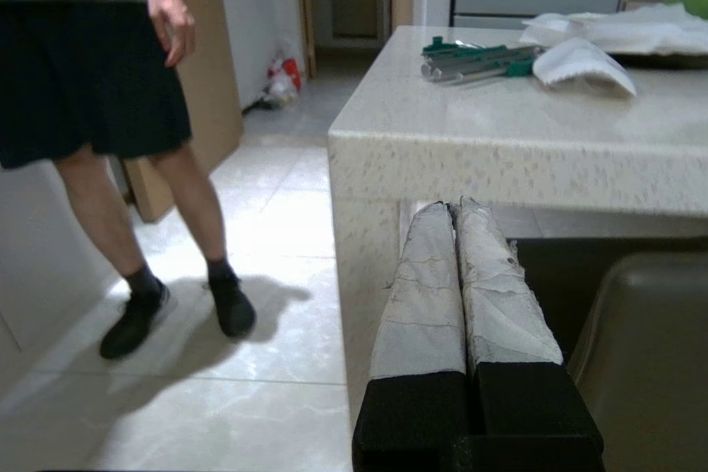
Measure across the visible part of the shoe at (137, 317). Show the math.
Physical size ≈ 20.1 cm
Opposite edges: (110, 359), (152, 295)
Size in pixels = √((152 − 110)² + (359 − 295)²) = 77 px
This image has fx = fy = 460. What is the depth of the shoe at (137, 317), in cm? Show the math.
Depth = focal length × physical size ÷ size in pixels = 460 × 20.1 ÷ 77 = 120.1 cm
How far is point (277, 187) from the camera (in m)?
2.18
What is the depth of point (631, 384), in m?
0.29
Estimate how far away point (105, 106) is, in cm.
99.5
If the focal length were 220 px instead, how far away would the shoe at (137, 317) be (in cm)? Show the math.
Depth = focal length × physical size ÷ size in pixels = 220 × 20.1 ÷ 77 = 57.4 cm
